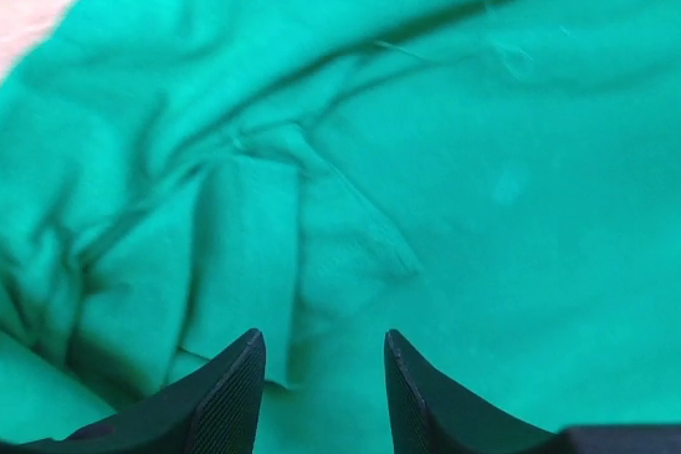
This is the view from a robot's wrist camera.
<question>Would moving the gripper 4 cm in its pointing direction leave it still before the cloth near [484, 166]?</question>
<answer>Yes.</answer>
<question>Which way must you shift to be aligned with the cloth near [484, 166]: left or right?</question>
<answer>Right.</answer>
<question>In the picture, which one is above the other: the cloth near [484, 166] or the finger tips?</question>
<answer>The cloth near [484, 166].</answer>
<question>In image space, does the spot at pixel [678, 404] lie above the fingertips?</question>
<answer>No.</answer>
